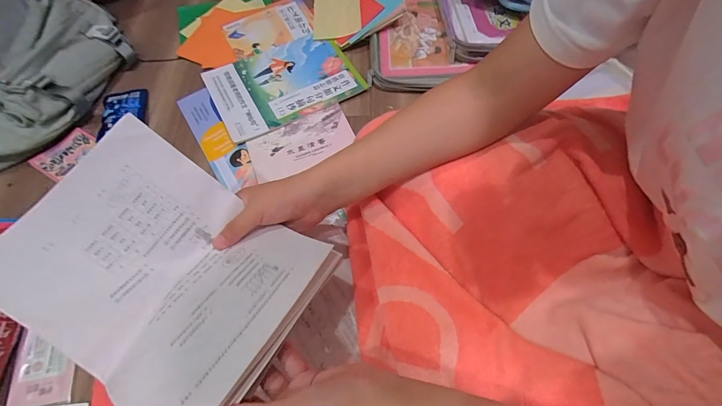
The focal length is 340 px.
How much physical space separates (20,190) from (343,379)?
69.1 cm

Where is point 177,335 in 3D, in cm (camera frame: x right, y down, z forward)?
(-15.6, 11.3, 28.5)

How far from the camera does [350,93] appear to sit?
61.1 centimetres

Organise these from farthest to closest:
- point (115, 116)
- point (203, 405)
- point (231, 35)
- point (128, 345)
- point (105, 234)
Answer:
1. point (231, 35)
2. point (115, 116)
3. point (105, 234)
4. point (128, 345)
5. point (203, 405)

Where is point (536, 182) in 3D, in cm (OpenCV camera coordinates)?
(18.8, -2.2, 36.0)

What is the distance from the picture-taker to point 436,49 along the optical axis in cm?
63.1

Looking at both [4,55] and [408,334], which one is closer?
[408,334]

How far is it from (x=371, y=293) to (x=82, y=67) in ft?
2.204

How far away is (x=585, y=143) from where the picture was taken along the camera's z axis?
0.359 metres

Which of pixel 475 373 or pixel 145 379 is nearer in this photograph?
pixel 145 379

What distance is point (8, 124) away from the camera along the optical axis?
57.3 centimetres

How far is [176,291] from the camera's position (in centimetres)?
31.7

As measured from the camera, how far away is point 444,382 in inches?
12.66

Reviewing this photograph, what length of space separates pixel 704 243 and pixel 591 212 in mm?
152

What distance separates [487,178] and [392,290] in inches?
6.41

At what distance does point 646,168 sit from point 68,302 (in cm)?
50.2

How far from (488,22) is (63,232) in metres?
0.693

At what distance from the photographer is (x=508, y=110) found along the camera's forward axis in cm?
33.9

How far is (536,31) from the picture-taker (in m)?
0.286

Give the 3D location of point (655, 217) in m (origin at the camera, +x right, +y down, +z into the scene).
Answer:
(0.287, 0.014, 0.327)

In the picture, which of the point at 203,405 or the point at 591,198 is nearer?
the point at 203,405

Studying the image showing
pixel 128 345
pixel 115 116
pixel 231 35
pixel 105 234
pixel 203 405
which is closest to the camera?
pixel 203 405

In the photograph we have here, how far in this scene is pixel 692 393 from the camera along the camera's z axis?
25.4 cm
